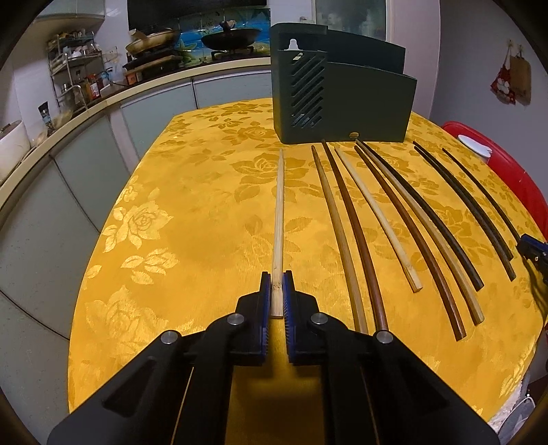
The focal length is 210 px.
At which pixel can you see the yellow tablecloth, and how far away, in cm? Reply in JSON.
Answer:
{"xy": [192, 219], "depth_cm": 17.4}

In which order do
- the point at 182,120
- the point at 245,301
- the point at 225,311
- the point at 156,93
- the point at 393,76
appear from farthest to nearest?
the point at 156,93, the point at 182,120, the point at 393,76, the point at 225,311, the point at 245,301

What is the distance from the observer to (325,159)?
0.762 feet

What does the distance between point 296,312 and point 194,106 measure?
3.151 ft

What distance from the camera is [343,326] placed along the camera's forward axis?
0.236ft

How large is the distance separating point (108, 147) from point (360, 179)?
1.020m

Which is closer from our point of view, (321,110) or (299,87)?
(299,87)

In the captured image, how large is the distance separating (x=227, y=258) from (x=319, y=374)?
9.6cm

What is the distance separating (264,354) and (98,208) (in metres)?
0.886

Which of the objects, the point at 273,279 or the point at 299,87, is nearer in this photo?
the point at 273,279

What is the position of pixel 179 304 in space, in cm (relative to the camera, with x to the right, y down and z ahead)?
(-6.1, 5.0, 12.0)

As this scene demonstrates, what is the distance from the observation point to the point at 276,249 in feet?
0.480

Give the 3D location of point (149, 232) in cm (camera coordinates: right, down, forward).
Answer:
(-11.1, 0.5, 16.6)

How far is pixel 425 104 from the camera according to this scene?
658 millimetres

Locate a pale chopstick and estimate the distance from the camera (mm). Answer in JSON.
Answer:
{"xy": [279, 219], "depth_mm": 167}

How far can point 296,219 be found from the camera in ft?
0.549

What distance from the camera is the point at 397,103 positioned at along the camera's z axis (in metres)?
0.224

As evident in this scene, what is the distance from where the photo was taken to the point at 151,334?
10.5cm

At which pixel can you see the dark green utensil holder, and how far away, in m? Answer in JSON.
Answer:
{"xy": [342, 99], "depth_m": 0.221}

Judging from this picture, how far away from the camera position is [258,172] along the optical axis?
0.217m
